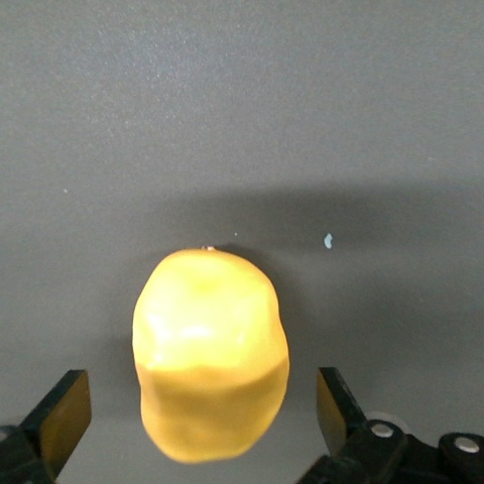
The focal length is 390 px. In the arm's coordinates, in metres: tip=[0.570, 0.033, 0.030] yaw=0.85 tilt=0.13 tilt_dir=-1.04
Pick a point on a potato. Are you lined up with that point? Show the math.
Potato: pixel (211, 353)
Spot straight below the gripper: (204, 394)
Error right in the picture ≈ 0.005 m
Error up in the picture ≈ 0.027 m
Picture right, in the arm's axes = (cos(yaw), sin(yaw)) = (cos(0.85), sin(0.85)) = (0.660, 0.751)
Picture up, in the arm's axes = (-sin(yaw), cos(yaw)) = (-0.751, 0.660)
Move = error right × picture right + error up × picture up = 0.005 × (0.660, 0.751) + 0.027 × (-0.751, 0.660) = (-0.017, 0.022) m
New position = tip + move = (0.570, 0.033) + (-0.017, 0.022) = (0.553, 0.055) m
Distance to move = √((-0.017)² + 0.022²) = 0.028 m
Lined up (within 0.02 m)? 0.028 ≥ 0.02, so no
